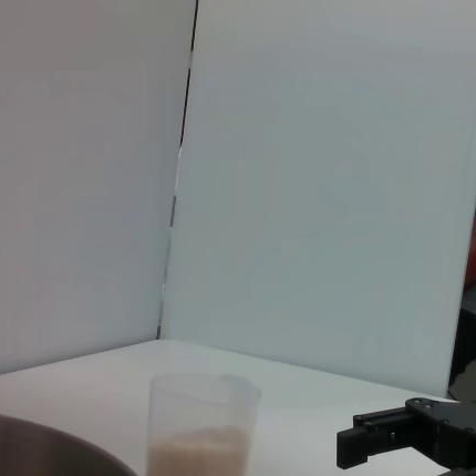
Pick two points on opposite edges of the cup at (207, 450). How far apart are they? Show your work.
True span ≈ 5.7 cm
Edges: (149, 447), (248, 453)
Span in pixels = √((248 − 149)² + (453 − 447)²) = 99 px
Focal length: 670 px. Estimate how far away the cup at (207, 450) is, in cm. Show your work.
Depth = focal length × true span / span in pixels = 670 × 5.7 / 99 = 38.6 cm
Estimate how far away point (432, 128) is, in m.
0.77
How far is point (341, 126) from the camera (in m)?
0.82
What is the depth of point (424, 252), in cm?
77.8
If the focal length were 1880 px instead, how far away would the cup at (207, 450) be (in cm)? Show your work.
Depth = focal length × true span / span in pixels = 1880 × 5.7 / 99 = 108.2 cm
